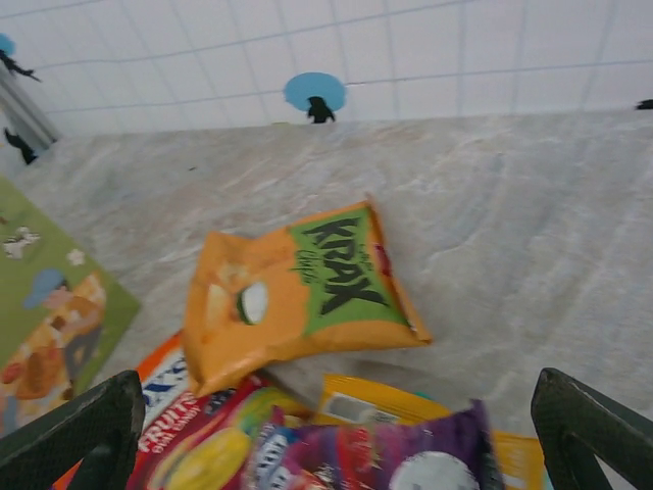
Question: How far should you strafe to line up with the purple packet near (x=445, y=453), in millimetres?
Answer: right: 46

Question: Tell me whether the jaws would still fall short of the purple packet near (x=445, y=453) once pushed 23 mm along their axis. (yes/no)
Answer: Yes.

Question: Would moving the gripper 400 mm in its pointing direction leave it still before the yellow-orange packet near (x=309, y=288)? (yes/no)
Answer: No.

Question: so is the yellow-orange packet near (x=309, y=288) left of the tool tip or what
(yes/no)
Answer: Yes.

Question: In the wrist camera's image, what's the vertical gap between the purple packet near (x=445, y=453) and the gripper's pointing direction, in millimetres?
Answer: down: 79

